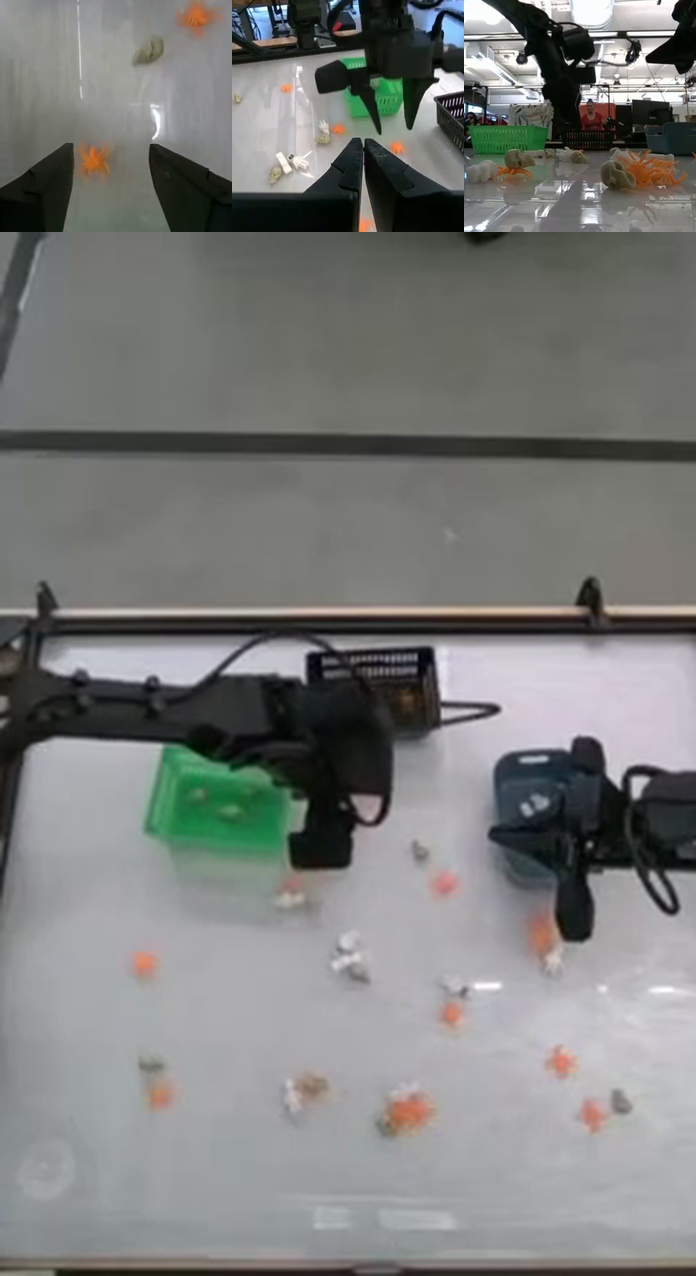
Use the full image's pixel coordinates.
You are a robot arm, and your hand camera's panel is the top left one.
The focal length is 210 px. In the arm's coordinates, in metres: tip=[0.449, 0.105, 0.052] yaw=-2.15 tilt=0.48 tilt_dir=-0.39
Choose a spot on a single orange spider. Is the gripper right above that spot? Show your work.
Single orange spider: pixel (94, 159)
Spot straight below the gripper: (113, 149)
Gap right in the image ≈ -0.014 m
Gap up in the image ≈ -0.008 m
Image right, in the arm's axes = (cos(yaw), sin(yaw)) = (cos(-2.15), sin(-2.15)) = (-0.547, -0.837)
Image up, in the arm's axes = (-sin(yaw), cos(yaw)) = (0.837, -0.547)
Move = gap right · image right + gap up · image up = -0.014 · (-0.547, -0.837) + (-0.008) · (0.837, -0.547) = (0.001, 0.016) m
New position = tip + move = (0.449, 0.105) + (0.001, 0.016) = (0.450, 0.121) m
Length of the move = √(0.001² + 0.016²) = 0.016 m
Lined up (within 0.02 m)? 0.016 < 0.02, so yes
